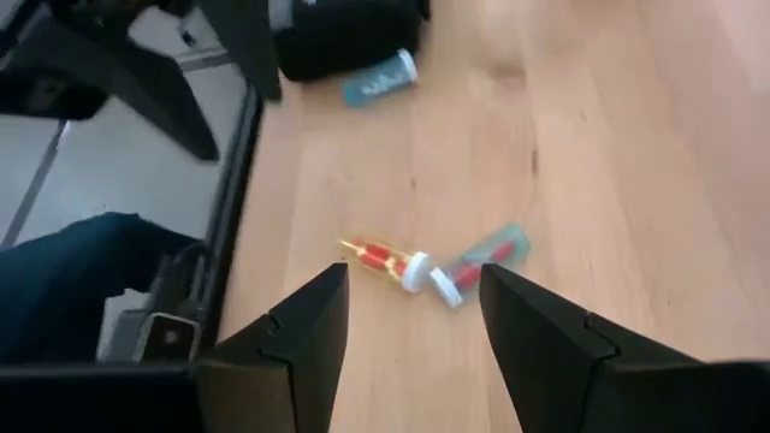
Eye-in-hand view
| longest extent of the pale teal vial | 0.067 m |
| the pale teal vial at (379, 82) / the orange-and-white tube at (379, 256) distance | 0.153 m |
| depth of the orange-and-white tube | 0.276 m |
